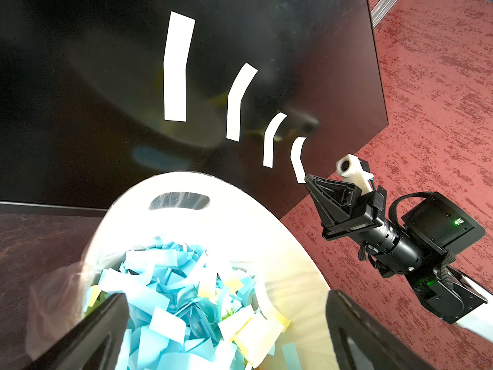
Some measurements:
The gripper should point straight at the sticky note seen at (166, 324). How far must it move in each in-plane direction? Tell me briefly.
=> About 5.5 cm to the left and 10.1 cm down.
What's the distance from my viewpoint to the sticky note seen at (166, 324)? Tell me briefly.
=> The depth is 18.6 cm.
